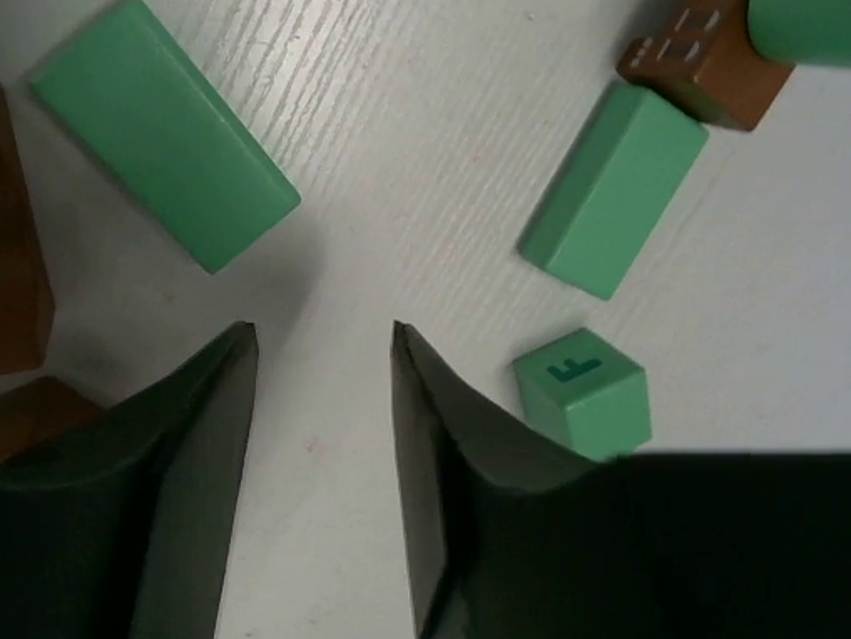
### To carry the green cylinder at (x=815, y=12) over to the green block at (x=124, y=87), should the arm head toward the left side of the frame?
Yes.

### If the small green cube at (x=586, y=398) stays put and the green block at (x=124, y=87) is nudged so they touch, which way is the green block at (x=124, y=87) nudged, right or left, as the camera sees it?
Right.

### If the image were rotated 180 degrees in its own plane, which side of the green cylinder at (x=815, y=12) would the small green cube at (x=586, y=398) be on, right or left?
Right.

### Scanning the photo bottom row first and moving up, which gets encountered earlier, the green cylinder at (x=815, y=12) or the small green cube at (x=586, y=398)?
The small green cube.

